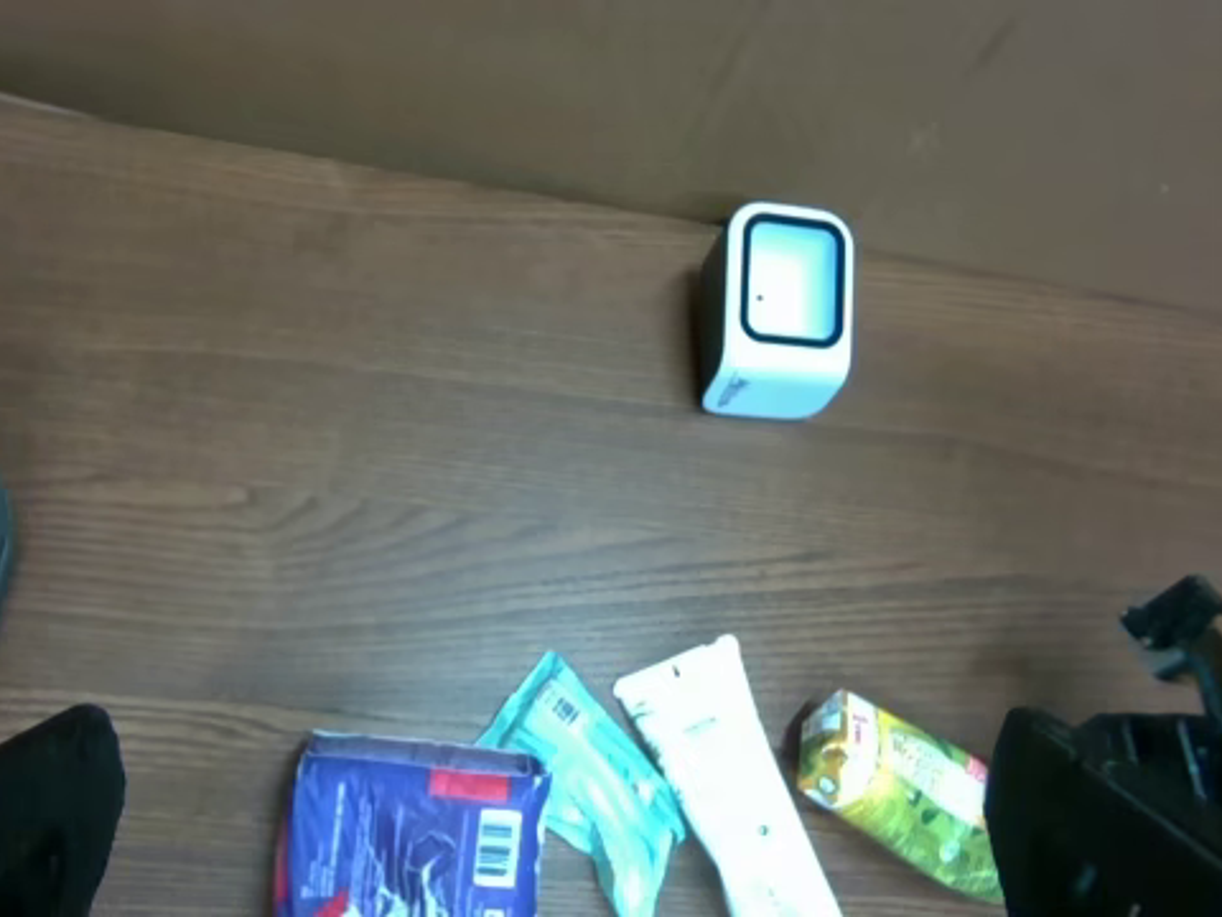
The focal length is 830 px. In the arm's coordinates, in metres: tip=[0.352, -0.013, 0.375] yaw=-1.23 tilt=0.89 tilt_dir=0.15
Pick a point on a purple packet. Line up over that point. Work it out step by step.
Purple packet: pixel (416, 813)
Going straight down, the gripper lands at: (383, 801)
Error right in the picture ~ 0.015 m
Error up in the picture ~ -0.005 m
Picture right, in the arm's axes = (cos(yaw), sin(yaw)) = (cos(-1.23), sin(-1.23)) = (0.334, -0.942)
Picture up, in the arm's axes = (-sin(yaw), cos(yaw)) = (0.942, 0.334)
Move = error right * picture right + error up * picture up = 0.015 * (0.334, -0.942) + (-0.005) * (0.942, 0.334) = (0.000, -0.016) m
Goal = tip + move = (0.352, -0.013) + (0.000, -0.016) = (0.352, -0.029) m
Distance to move = sqrt(0.000**2 + (-0.016)**2) = 0.016 m
Lined up to begin with (within 0.02 m)? 0.016 < 0.02, so yes
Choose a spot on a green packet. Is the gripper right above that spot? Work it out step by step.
Green packet: pixel (614, 816)
Going straight down, the gripper lands at: (383, 801)
Error right in the picture ~ 0.122 m
Error up in the picture ~ -0.005 m
Picture right, in the arm's axes = (cos(yaw), sin(yaw)) = (cos(-1.23), sin(-1.23)) = (0.334, -0.942)
Picture up, in the arm's axes = (-sin(yaw), cos(yaw)) = (0.942, 0.334)
Move = error right * picture right + error up * picture up = 0.122 * (0.334, -0.942) + (-0.005) * (0.942, 0.334) = (0.036, -0.117) m
Goal = tip + move = (0.352, -0.013) + (0.036, -0.117) = (0.388, -0.130) m
Distance to move = sqrt(0.036**2 + (-0.117)**2) = 0.122 m
Lined up (within 0.02 m)? 0.122 >= 0.02, so no
